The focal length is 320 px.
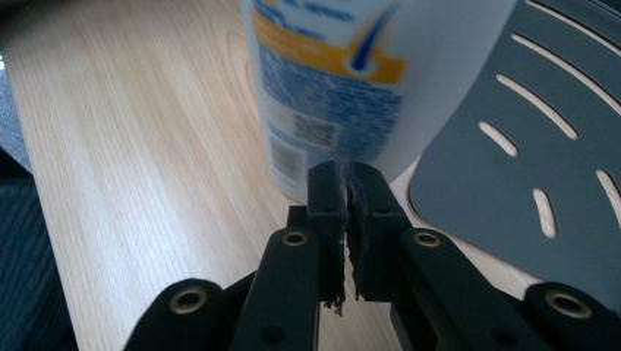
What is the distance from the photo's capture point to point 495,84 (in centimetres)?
19.2

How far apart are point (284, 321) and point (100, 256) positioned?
0.424 ft

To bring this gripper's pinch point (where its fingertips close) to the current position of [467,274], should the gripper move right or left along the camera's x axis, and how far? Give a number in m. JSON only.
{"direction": "right", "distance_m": 0.021}

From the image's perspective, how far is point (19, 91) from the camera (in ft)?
0.582

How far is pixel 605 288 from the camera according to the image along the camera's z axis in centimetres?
14.5

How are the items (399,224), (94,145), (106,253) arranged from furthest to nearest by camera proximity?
(94,145), (106,253), (399,224)

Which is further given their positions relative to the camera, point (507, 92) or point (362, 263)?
point (507, 92)

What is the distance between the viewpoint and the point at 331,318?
13.6 centimetres

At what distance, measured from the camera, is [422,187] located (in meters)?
0.161

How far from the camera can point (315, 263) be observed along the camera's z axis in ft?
0.210

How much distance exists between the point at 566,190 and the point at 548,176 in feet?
0.035

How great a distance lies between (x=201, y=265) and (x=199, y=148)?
6.0cm

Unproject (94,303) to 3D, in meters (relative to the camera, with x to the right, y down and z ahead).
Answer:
(-0.091, 0.055, 0.134)

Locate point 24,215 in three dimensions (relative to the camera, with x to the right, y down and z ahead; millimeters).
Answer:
(-132, 19, 146)

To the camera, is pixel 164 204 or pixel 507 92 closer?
pixel 164 204

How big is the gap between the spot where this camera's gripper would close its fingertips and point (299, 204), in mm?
45

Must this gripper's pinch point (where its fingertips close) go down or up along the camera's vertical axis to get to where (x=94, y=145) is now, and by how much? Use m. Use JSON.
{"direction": "up", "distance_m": 0.022}

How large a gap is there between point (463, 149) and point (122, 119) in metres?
0.186

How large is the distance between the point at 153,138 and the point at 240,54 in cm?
7.3

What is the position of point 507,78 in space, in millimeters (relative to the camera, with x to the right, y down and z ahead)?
(121, -60, 194)

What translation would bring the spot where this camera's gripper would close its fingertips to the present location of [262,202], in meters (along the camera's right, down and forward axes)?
(-0.032, 0.007, 0.043)

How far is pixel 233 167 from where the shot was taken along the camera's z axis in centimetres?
16.3

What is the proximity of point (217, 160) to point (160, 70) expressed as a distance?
0.071 meters

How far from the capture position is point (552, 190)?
16.4 cm

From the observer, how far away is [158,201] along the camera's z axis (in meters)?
0.154

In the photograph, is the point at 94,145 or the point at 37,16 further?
the point at 37,16

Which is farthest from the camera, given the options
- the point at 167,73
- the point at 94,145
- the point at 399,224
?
the point at 167,73
